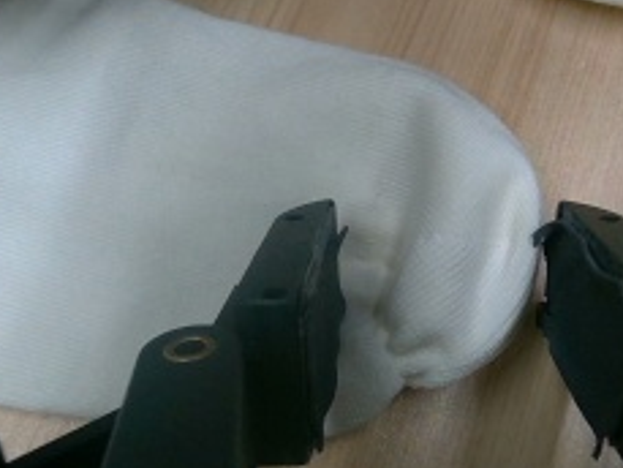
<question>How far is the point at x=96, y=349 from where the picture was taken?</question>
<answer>about 10.3 centimeters</answer>
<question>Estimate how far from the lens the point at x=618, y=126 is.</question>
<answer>about 11.7 centimeters</answer>
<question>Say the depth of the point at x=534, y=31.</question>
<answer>about 12.7 centimeters</answer>
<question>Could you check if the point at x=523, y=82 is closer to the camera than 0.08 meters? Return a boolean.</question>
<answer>false</answer>
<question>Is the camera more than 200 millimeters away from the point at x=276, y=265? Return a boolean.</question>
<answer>false</answer>
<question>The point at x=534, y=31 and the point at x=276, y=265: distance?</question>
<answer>about 8.6 centimeters</answer>
